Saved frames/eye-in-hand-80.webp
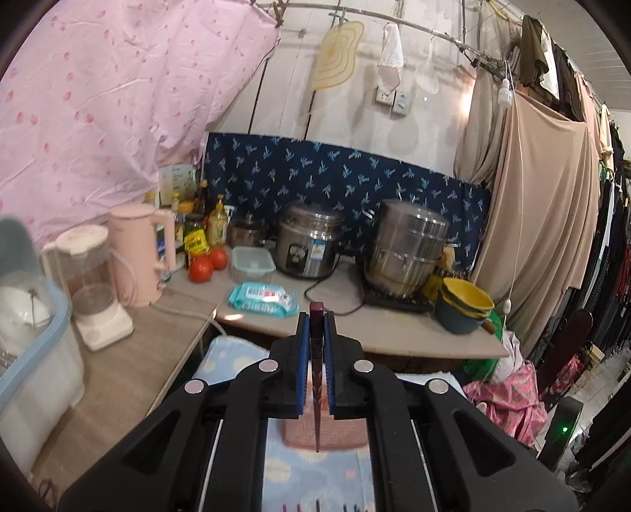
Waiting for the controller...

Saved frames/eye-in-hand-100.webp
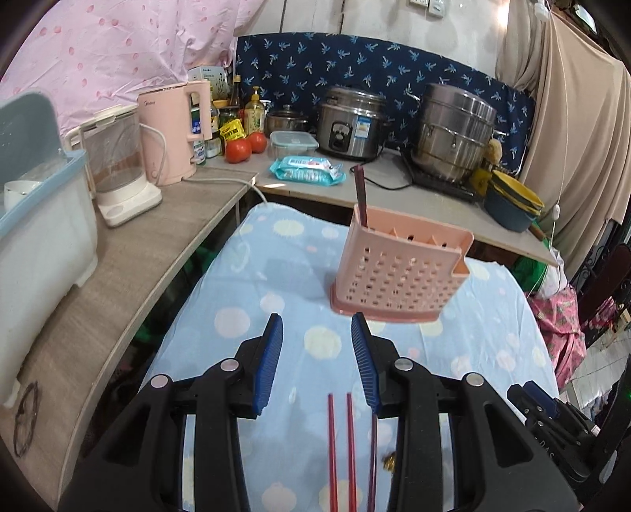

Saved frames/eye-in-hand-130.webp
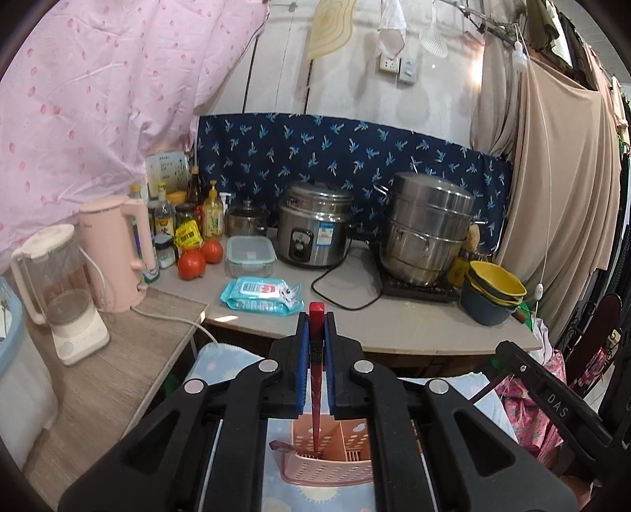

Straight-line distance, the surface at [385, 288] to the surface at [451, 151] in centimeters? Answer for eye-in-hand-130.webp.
67.4 centimeters
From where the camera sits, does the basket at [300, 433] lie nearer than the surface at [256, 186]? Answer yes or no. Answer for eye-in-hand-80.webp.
yes
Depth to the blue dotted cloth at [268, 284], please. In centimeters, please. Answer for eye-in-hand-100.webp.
35.9 centimeters
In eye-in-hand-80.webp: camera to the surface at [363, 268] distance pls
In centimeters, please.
95.3 centimeters
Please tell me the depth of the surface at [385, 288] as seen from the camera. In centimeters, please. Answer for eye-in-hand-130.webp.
69.7 centimeters
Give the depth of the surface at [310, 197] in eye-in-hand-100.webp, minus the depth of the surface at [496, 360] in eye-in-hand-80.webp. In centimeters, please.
-17.6 centimeters
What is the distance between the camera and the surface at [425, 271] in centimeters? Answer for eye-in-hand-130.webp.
67.4 centimeters
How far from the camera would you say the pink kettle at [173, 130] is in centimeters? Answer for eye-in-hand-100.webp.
42.5 centimeters
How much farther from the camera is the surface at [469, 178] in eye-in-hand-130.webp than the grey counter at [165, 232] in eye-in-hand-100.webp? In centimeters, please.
52.0 centimeters
